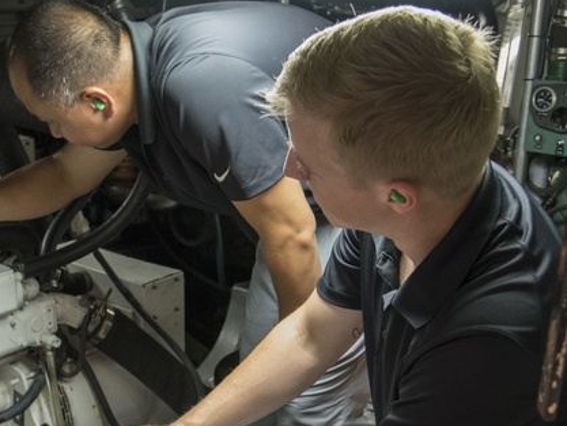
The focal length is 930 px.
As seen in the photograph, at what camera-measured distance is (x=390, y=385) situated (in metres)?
1.65

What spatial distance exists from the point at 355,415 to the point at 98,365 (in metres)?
0.93

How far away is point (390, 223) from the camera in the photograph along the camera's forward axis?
1569 millimetres

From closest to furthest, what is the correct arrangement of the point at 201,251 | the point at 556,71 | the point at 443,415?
the point at 443,415 → the point at 556,71 → the point at 201,251

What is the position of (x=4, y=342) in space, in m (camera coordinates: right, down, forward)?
(-0.81, 0.37, 2.63)

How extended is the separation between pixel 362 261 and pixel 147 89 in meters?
0.90

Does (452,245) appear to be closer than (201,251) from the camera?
Yes

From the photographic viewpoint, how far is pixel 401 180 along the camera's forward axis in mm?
1496

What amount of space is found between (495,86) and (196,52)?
1039mm

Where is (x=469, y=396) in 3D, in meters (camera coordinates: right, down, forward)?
(0.27, 0.27, 1.37)

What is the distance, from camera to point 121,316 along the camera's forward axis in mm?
2866

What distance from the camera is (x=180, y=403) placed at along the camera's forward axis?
2.98 m

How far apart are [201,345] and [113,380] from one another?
0.85m

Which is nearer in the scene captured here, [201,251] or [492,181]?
[492,181]

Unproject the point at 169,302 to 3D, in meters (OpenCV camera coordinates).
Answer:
(-0.39, 0.30, 3.10)

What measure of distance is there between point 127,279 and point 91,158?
456 millimetres

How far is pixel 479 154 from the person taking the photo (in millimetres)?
1508

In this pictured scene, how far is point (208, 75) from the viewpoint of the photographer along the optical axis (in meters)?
2.32

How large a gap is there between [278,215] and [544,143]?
2.20 ft

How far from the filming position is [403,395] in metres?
1.44

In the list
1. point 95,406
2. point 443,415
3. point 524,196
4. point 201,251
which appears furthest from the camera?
point 201,251

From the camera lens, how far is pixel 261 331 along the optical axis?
2.77m

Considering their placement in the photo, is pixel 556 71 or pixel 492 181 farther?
pixel 556 71
